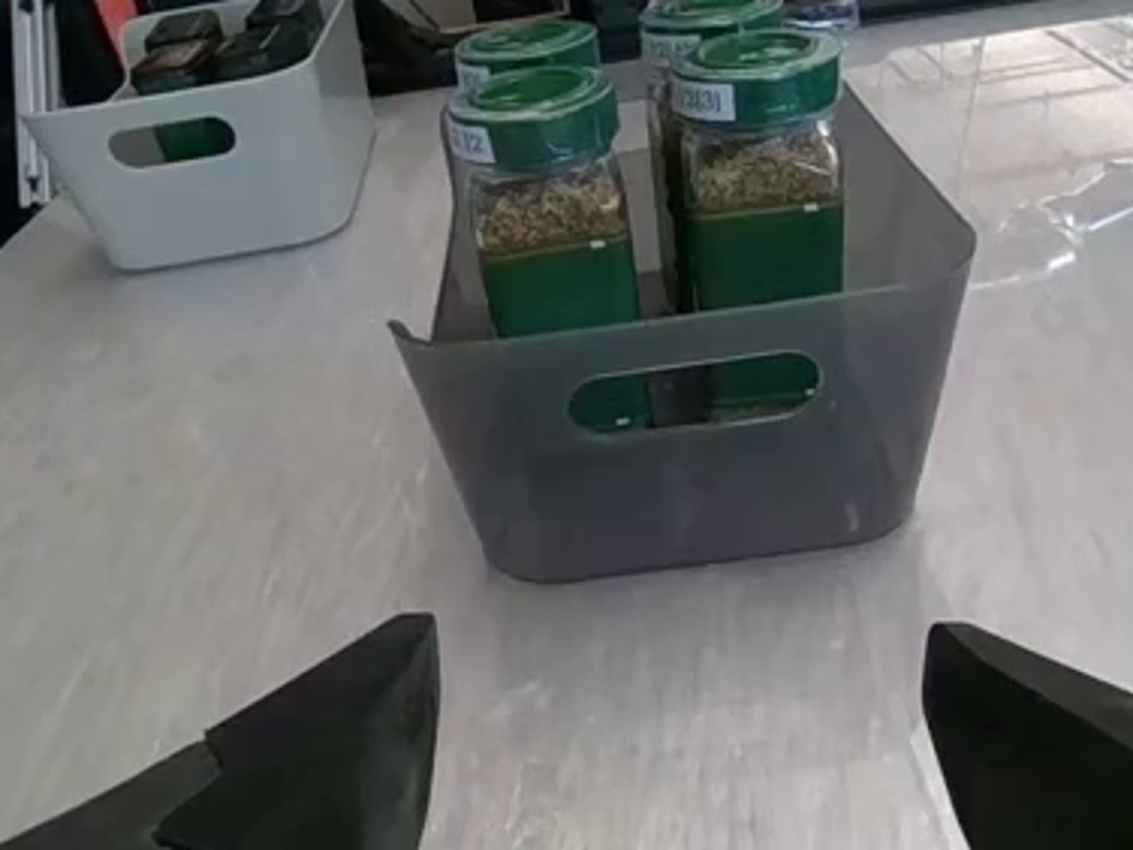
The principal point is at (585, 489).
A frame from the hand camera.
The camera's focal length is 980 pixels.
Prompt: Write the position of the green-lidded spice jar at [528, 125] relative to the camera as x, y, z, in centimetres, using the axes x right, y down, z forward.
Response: (-1.5, -9.3, 24.7)

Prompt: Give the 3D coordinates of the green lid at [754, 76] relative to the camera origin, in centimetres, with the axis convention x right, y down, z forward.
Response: (4.3, -10.6, 24.8)

